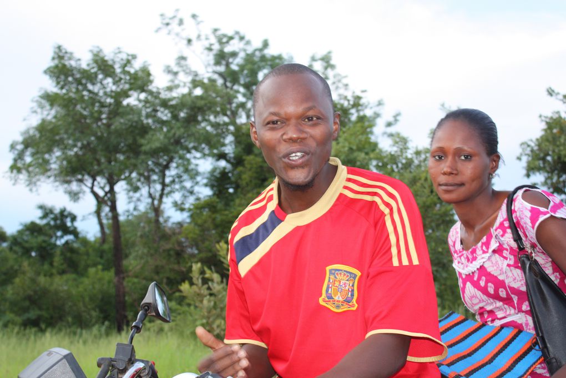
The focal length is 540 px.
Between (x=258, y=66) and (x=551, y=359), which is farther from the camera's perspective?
(x=258, y=66)

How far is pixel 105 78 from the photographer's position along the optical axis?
23.9 m

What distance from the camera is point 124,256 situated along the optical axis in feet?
96.1

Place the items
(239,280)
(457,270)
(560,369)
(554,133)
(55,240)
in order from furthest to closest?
(55,240)
(554,133)
(457,270)
(239,280)
(560,369)

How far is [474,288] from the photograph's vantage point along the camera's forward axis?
2.65m

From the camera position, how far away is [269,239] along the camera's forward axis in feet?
7.57

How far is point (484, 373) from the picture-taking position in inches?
83.6

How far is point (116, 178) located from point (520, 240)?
2357 cm

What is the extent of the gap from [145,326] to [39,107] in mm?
16137

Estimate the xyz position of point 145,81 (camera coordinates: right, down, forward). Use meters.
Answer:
(-5.94, -4.65, 23.58)

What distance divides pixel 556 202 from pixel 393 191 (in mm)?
818

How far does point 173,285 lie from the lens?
19609 mm

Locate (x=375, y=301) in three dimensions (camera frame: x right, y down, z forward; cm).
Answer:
(33, 40, 193)

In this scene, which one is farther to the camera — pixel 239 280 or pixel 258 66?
pixel 258 66

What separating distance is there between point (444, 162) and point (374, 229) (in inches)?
39.8

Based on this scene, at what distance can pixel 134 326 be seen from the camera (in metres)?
1.75

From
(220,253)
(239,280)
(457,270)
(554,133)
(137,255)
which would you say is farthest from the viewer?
(137,255)

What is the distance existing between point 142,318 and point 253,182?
17584 mm

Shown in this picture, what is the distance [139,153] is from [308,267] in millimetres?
22807

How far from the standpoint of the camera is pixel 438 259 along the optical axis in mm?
8344

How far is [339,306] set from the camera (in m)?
2.05

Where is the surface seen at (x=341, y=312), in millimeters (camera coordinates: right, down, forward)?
(220, 462, 2049)

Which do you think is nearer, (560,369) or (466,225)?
(560,369)
